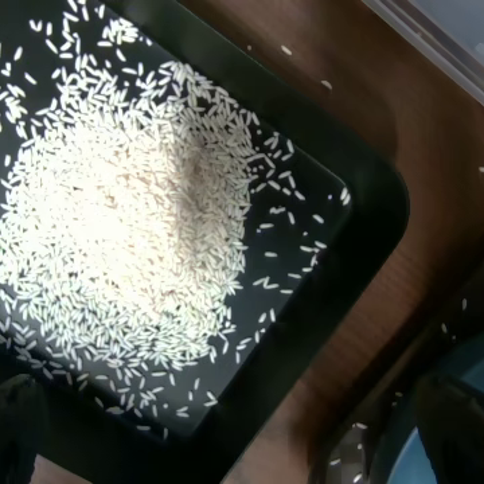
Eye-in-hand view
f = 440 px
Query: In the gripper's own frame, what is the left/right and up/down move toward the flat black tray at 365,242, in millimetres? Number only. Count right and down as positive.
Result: 67, 21
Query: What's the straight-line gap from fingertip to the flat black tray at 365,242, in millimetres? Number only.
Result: 139
